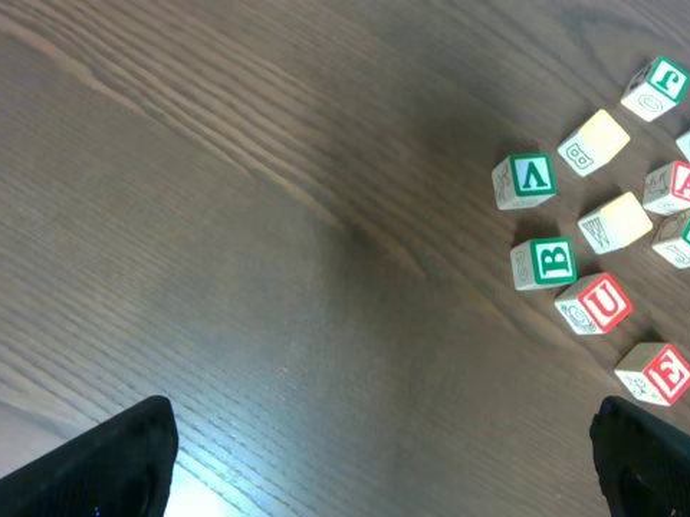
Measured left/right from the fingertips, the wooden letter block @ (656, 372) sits 0.181 metres to the right.
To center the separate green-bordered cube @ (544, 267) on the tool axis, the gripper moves 0.107 metres to the right and 0.066 metres down.
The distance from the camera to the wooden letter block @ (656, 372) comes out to 0.303 metres.
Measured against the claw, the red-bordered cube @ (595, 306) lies right.
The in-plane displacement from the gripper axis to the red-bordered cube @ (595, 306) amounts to 0.141 metres to the right and 0.090 metres down.
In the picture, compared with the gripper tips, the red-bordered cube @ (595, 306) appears higher.
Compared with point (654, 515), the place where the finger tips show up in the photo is higher.
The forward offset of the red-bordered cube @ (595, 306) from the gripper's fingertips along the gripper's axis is 0.189 metres.
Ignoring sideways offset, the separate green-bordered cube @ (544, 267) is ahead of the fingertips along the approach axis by 0.200 metres.
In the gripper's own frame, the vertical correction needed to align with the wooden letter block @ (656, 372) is 0.128 metres down.
